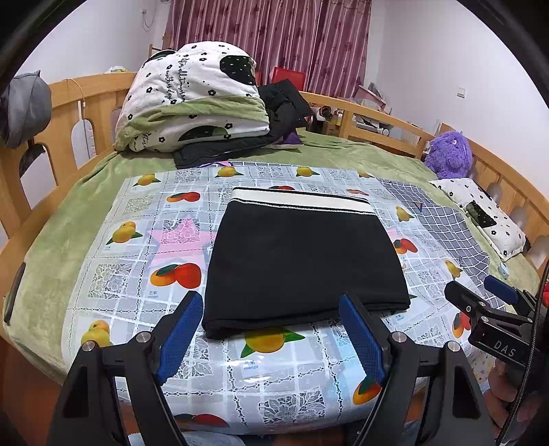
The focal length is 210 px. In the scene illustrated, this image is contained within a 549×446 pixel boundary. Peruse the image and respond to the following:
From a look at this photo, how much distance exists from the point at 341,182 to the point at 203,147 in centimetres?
48.1

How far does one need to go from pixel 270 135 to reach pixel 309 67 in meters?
1.900

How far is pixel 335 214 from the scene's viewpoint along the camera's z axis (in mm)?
393

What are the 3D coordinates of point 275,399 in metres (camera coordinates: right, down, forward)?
(0.005, 0.187, 0.193)

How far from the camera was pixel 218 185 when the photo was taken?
21.17 inches

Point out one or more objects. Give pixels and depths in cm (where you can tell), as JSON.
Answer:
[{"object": "purple plush toy", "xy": [450, 154]}, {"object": "folded quilt", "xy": [192, 100], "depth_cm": 56.9}, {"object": "small pillow", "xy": [484, 213]}, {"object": "black pants", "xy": [302, 260], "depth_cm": 31.5}, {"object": "fruit-print tablecloth", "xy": [130, 240], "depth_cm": 35.0}]

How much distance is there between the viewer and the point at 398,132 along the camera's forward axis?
1.678 metres

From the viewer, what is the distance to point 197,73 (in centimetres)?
52.3

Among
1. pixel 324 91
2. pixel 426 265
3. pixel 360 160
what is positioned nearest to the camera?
pixel 426 265

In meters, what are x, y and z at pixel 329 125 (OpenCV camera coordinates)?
(0.555, -1.062, 1.735)

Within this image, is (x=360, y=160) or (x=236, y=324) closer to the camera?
(x=236, y=324)

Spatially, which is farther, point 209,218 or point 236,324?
point 209,218

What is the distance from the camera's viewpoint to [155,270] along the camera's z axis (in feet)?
1.008

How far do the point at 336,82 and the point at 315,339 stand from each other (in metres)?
2.700

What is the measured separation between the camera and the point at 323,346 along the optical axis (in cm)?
25.0

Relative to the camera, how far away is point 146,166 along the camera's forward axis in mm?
605

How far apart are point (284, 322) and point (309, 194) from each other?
0.876 ft

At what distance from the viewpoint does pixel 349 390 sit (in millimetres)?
204
